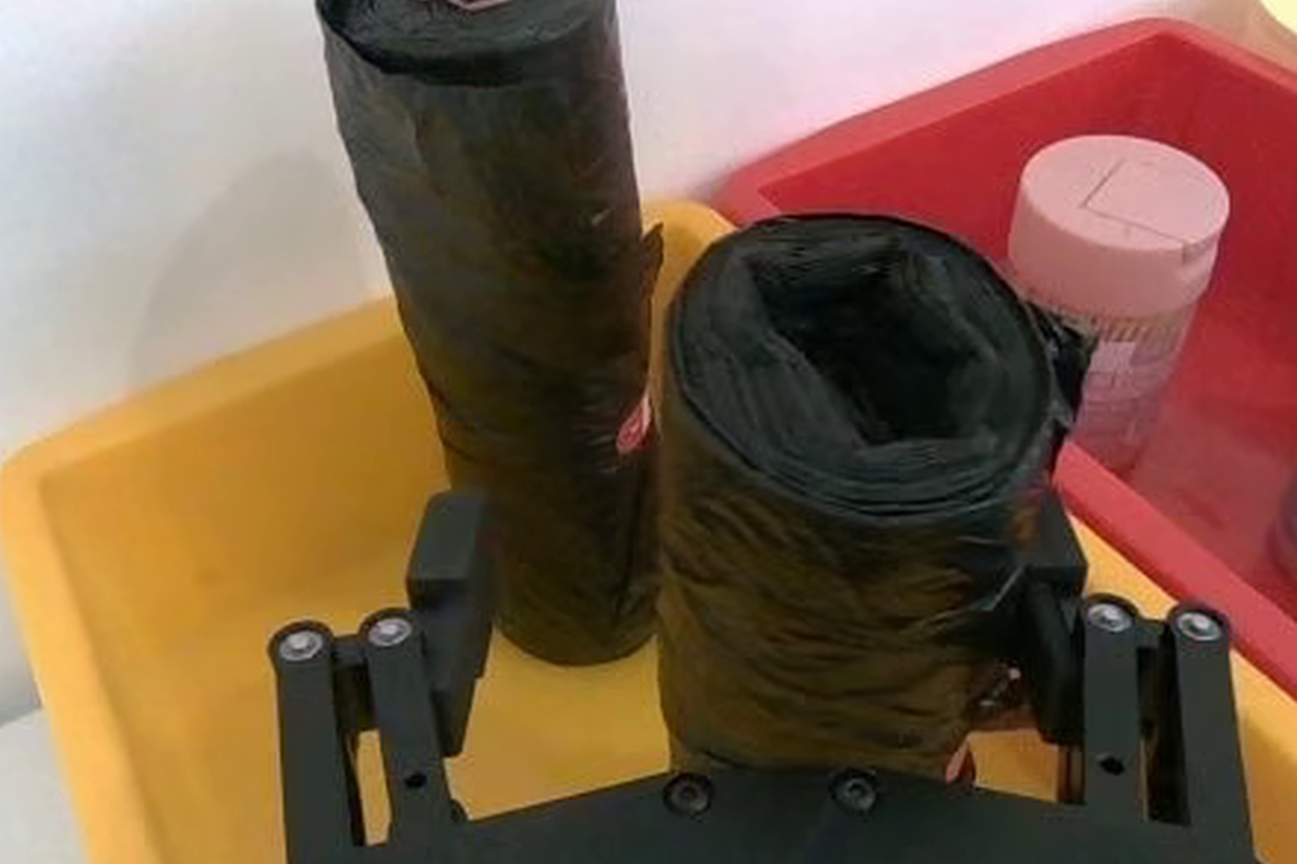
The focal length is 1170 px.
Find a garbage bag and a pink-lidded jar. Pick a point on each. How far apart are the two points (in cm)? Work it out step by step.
Garbage bag: at (470, 39), depth ~ 17.4 cm
Pink-lidded jar: at (1118, 222), depth ~ 28.0 cm
Gap across the image ~ 13.5 cm
Depth gap = 28.0 - 17.4 = 10.6 cm
Total distance = sqrt(gap across the image**2 + depth gap**2) = sqrt(13.5**2 + 10.6**2) = 17.2 cm
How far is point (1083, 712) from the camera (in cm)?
13.6
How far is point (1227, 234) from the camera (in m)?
0.382
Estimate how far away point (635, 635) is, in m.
0.280
